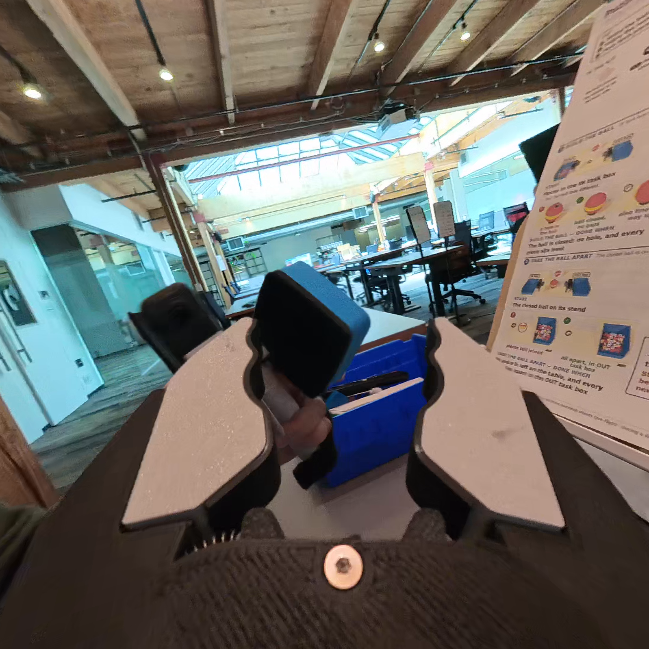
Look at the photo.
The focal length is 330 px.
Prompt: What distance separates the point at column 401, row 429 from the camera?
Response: About 44.0 cm.

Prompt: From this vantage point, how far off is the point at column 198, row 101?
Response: About 458.4 cm.

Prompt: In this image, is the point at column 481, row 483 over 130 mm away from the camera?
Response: No.

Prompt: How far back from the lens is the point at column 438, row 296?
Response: About 347.7 cm.

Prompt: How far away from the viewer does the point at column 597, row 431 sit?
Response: About 24.5 cm.

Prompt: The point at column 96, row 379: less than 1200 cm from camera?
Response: Yes.

